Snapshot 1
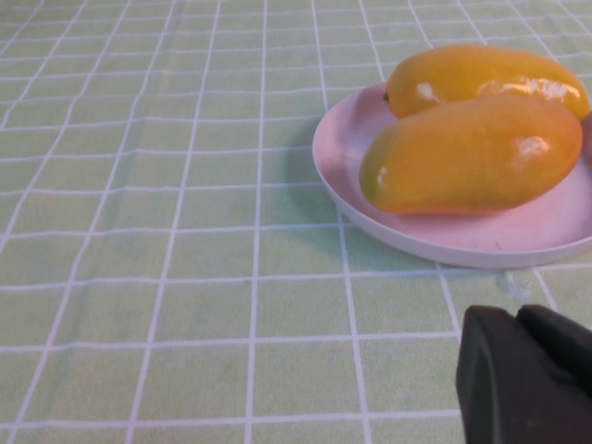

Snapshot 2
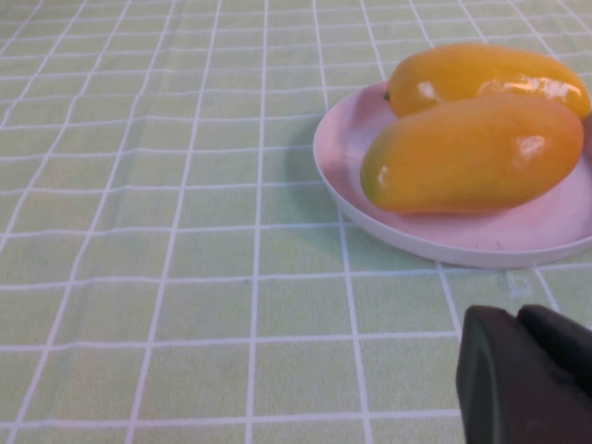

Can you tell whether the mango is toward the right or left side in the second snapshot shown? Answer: right
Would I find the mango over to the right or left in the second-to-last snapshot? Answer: right
